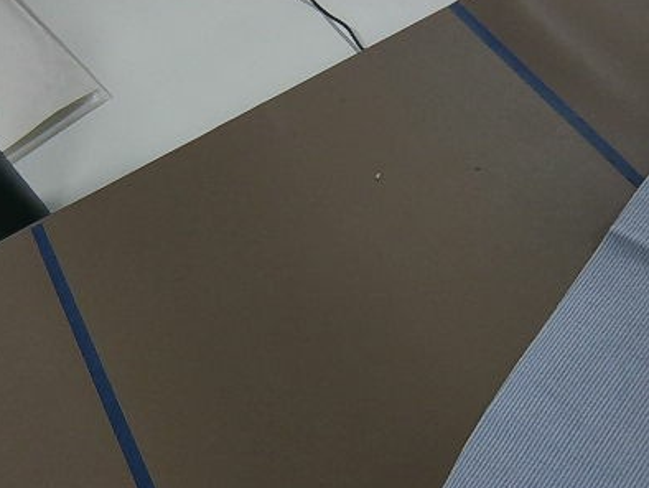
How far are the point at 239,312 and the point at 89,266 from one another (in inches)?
5.09

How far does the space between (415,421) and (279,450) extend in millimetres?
90

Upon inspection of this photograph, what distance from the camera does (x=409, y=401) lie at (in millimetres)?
492

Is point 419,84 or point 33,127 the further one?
point 33,127

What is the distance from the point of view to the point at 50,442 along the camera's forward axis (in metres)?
0.515

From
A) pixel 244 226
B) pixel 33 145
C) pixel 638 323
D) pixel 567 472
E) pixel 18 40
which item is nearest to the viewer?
pixel 567 472

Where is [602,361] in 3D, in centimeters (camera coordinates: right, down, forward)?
(17.7, 7.5, 48.4)

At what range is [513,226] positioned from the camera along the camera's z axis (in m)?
0.549

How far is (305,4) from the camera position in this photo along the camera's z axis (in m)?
0.865

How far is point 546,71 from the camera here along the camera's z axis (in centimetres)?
62.0

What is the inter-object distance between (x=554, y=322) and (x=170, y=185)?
1.029ft

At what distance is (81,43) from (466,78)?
0.480 metres

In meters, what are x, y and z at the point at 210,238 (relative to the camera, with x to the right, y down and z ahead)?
(-0.087, -0.004, 0.584)

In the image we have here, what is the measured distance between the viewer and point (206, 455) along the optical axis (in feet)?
1.619

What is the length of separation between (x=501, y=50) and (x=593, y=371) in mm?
290

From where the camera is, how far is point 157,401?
519 mm

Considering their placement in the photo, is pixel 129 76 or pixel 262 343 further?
pixel 129 76

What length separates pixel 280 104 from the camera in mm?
646

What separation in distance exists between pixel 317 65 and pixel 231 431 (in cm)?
44.4

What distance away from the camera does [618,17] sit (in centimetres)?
64.0

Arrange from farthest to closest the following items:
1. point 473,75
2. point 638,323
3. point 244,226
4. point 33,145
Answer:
point 33,145, point 473,75, point 244,226, point 638,323

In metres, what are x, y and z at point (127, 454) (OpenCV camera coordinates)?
(-0.130, 0.139, 0.502)

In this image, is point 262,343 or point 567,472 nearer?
point 567,472
